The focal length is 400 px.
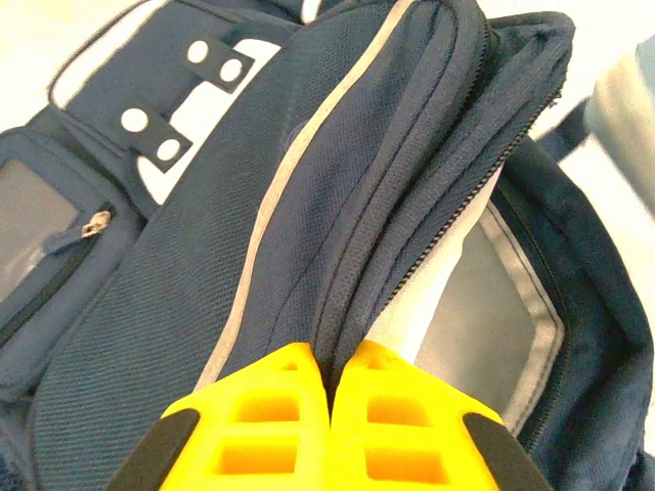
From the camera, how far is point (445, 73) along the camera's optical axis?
0.306ft

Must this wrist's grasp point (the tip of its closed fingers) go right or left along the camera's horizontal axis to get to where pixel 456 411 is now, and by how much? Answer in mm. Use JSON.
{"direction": "right", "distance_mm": 20}

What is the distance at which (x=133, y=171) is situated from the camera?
24.9 centimetres

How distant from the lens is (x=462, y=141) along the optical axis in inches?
3.62

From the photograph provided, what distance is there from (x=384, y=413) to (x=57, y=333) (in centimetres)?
21.6

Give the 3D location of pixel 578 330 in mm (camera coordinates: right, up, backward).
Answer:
(135, -47, -213)

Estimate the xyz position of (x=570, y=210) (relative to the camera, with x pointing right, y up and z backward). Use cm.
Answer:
(13.3, 1.8, -21.7)

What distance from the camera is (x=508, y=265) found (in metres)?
0.24

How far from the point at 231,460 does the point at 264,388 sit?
1.4 centimetres

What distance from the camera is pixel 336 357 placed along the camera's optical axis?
0.08 meters

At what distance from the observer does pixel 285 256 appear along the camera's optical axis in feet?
0.41

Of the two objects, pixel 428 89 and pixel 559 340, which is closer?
pixel 428 89

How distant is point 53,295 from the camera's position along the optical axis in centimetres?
22.6

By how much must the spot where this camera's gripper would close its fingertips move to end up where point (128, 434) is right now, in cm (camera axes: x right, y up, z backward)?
(-8.8, -5.5, -8.0)

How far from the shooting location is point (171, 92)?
0.875 feet

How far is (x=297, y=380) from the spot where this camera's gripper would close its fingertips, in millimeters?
23

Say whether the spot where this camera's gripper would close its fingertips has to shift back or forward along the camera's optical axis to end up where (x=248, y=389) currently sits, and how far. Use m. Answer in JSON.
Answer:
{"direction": "back", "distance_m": 0.024}

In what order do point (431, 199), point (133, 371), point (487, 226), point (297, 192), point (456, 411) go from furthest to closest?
point (487, 226), point (133, 371), point (297, 192), point (431, 199), point (456, 411)

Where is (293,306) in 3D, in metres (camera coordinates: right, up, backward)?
(-0.010, -0.018, -0.118)

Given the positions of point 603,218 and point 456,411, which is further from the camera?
point 603,218

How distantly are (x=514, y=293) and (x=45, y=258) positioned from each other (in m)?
0.28

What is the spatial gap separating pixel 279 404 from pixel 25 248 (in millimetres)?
247

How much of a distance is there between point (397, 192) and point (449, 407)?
0.05m

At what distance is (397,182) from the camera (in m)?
0.09

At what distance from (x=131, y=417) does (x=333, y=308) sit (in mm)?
140

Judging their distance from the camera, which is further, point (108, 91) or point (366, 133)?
point (108, 91)

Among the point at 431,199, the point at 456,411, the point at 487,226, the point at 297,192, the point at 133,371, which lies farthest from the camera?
the point at 487,226
